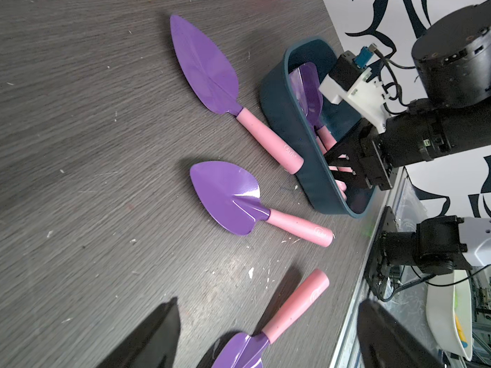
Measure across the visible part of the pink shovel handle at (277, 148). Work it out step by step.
Physical size ≈ 10.3 cm
Edge pixels: (239, 113), (299, 168)
Apparent size = sqrt((299 - 239)^2 + (168 - 113)^2) = 81 px
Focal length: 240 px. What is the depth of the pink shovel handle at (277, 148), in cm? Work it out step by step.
Distance from the camera = focal length * physical size / apparent size = 240 * 10.3 / 81 = 30.5 cm
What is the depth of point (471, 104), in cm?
21.0
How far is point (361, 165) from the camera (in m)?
0.285
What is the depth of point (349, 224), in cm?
44.4
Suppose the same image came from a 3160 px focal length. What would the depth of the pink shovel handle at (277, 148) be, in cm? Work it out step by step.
Distance from the camera = focal length * physical size / apparent size = 3160 * 10.3 / 81 = 401.8 cm
